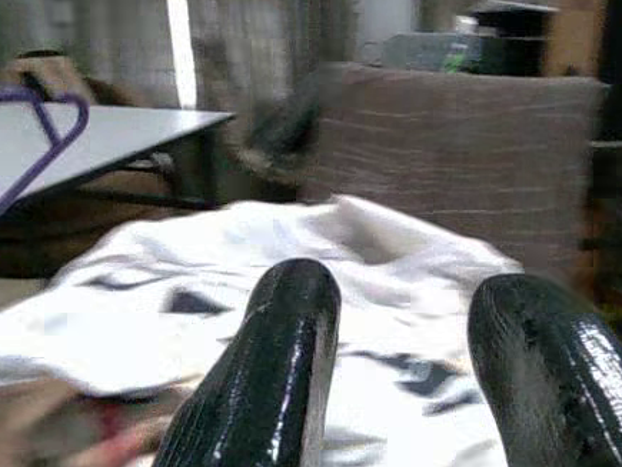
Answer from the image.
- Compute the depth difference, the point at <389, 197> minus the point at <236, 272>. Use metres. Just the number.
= 0.225
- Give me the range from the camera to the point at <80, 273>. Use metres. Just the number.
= 0.542
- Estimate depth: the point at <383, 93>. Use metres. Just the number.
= 0.817
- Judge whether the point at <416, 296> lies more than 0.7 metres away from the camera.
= No
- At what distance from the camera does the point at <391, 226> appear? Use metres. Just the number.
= 0.596
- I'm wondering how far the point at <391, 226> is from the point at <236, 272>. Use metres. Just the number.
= 0.163
